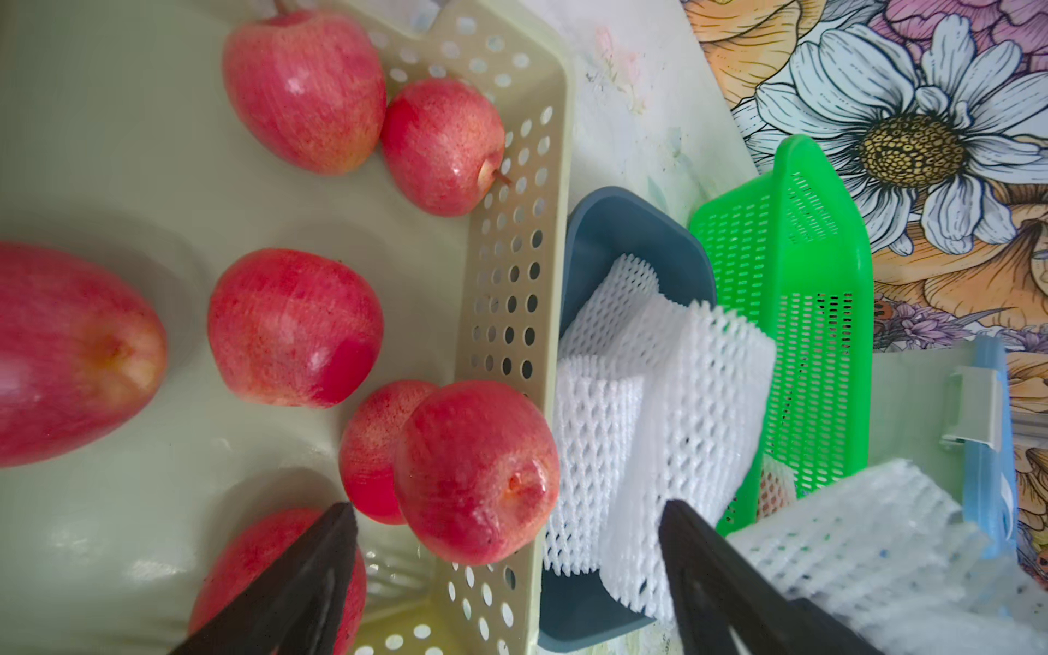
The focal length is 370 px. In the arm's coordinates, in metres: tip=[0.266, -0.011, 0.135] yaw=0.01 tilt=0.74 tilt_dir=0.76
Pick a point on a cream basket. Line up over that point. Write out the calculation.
Cream basket: pixel (513, 284)
Where the gripper would land: (472, 491)
Error right in the picture ≈ 0.053 m
Error up in the picture ≈ 0.067 m
Picture right, in the arm's axes = (cos(yaw), sin(yaw)) = (cos(0.01), sin(0.01)) = (1.000, 0.010)
Picture up, in the arm's axes = (-sin(yaw), cos(yaw)) = (-0.010, 1.000)
Move = error right × picture right + error up × picture up = 0.053 × (1.000, 0.010) + 0.067 × (-0.010, 1.000) = (0.052, 0.068) m
Target = tip + move = (0.266, -0.011) + (0.052, 0.068) = (0.318, 0.057) m
Distance to move = √(0.052² + 0.068²) = 0.086 m
Lined up before moving (within 0.02 m)? 0.086 ≥ 0.02, so no
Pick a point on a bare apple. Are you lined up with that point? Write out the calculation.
Bare apple: pixel (476, 470)
Where the gripper would land: (472, 491)
Error right in the picture ≈ 0.002 m
Error up in the picture ≈ 0.005 m
Picture right, in the arm's axes = (cos(yaw), sin(yaw)) = (cos(0.01), sin(0.01)) = (1.000, 0.010)
Picture up, in the arm's axes = (-sin(yaw), cos(yaw)) = (-0.010, 1.000)
Move = error right × picture right + error up × picture up = 0.002 × (1.000, 0.010) + 0.005 × (-0.010, 1.000) = (0.002, 0.005) m
Target = tip + move = (0.266, -0.011) + (0.002, 0.005) = (0.268, -0.006) m
Distance to move = √(0.002² + 0.005²) = 0.005 m
Lined up (within 0.02 m)? 0.005 < 0.02, so yes
